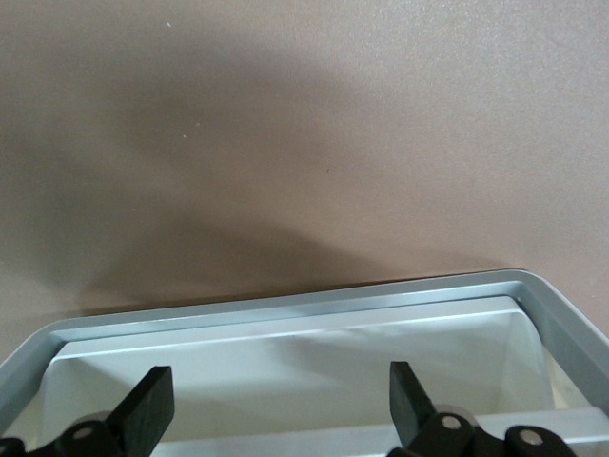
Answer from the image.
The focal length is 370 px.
### Let me know the depth of the cabinet at (286, 314). Report lengths in cm.
20.1 cm

### how far the cabinet at (286, 314) from point (406, 197)
Report lengths in cm.
8.8 cm

### If I'm looking through this camera, how far away is point (365, 387), in cm?
20.7 cm

